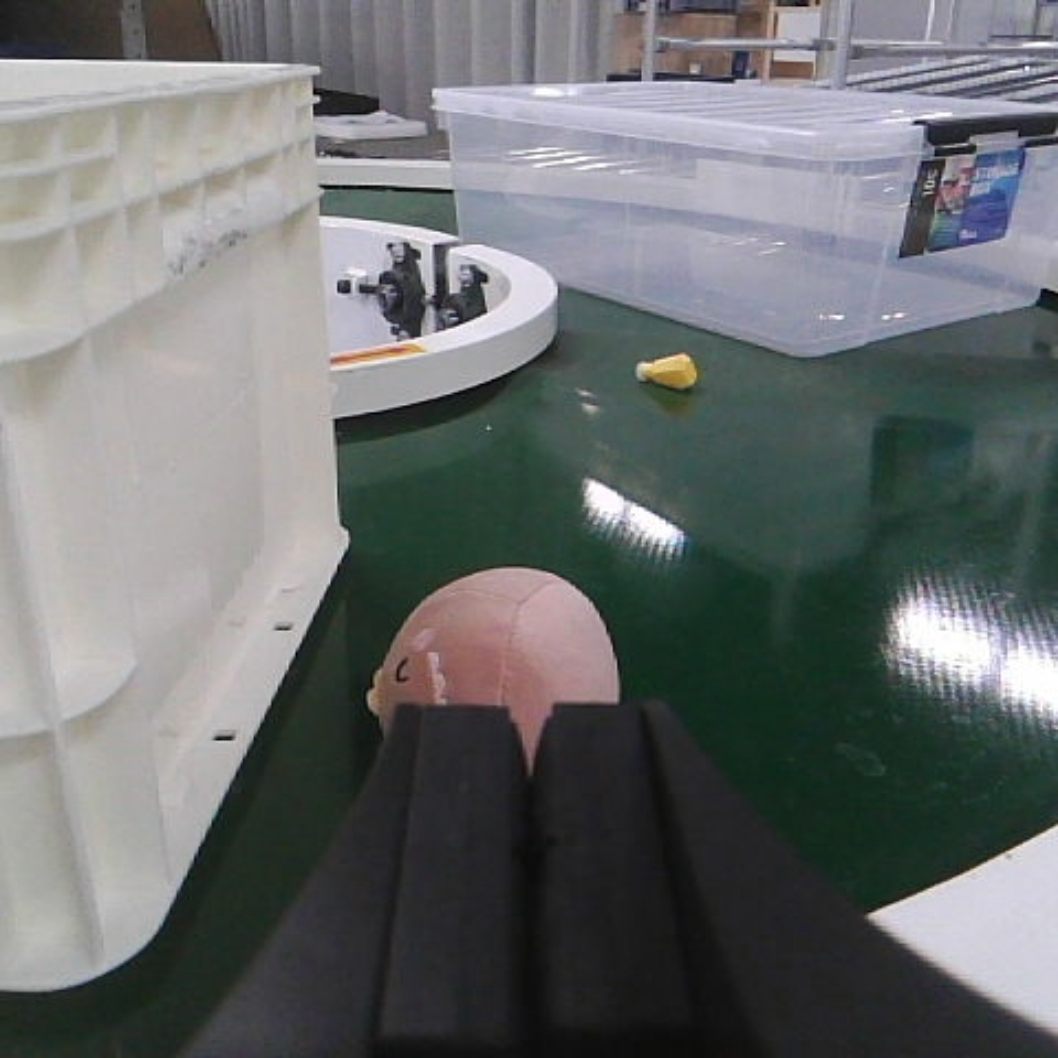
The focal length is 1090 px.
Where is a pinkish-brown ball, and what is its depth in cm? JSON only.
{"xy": [499, 642], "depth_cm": 34.4}
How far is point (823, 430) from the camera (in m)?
0.709
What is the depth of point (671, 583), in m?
0.517
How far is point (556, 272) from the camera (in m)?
1.110
